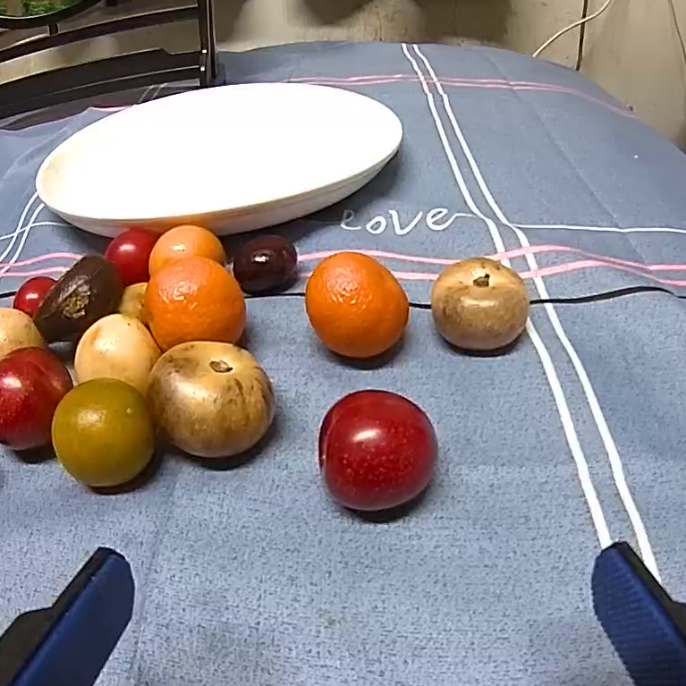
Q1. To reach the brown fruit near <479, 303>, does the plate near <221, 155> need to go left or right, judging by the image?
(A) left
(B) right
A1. (B) right

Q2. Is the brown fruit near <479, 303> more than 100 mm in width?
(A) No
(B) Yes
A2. (A) No

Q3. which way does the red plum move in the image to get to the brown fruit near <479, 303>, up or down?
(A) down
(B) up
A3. (B) up

